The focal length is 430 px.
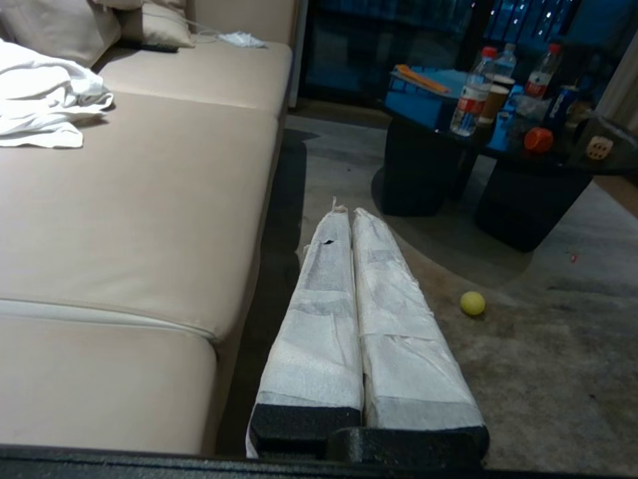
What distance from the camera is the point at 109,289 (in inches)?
19.52

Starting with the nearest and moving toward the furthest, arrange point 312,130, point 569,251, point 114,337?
point 114,337
point 569,251
point 312,130

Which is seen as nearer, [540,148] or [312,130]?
[540,148]

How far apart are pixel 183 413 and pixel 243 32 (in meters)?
1.629

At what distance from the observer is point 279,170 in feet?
5.821

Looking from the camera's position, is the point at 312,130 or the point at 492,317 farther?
the point at 312,130

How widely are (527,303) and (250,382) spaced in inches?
34.37

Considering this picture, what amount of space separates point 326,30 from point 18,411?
8.206 feet

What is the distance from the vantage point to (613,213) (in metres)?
1.980

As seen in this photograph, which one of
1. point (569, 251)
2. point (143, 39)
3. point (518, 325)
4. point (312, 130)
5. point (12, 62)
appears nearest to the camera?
point (12, 62)

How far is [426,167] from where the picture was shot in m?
1.484

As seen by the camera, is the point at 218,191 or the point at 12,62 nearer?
the point at 218,191

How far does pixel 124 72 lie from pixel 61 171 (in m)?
0.624

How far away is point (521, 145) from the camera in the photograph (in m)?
1.164

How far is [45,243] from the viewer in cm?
54.0

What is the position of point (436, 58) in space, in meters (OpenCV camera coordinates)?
(0.691, -1.063, 2.576)

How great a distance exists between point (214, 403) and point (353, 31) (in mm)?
2458

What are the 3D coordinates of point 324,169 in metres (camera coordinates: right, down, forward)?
(0.021, -0.292, 1.847)

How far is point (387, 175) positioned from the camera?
1.519 m

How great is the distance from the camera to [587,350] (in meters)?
1.184

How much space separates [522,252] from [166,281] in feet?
4.528

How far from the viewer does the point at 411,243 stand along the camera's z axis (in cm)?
147.4

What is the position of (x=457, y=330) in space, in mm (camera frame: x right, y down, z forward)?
(370, 245, 1166)
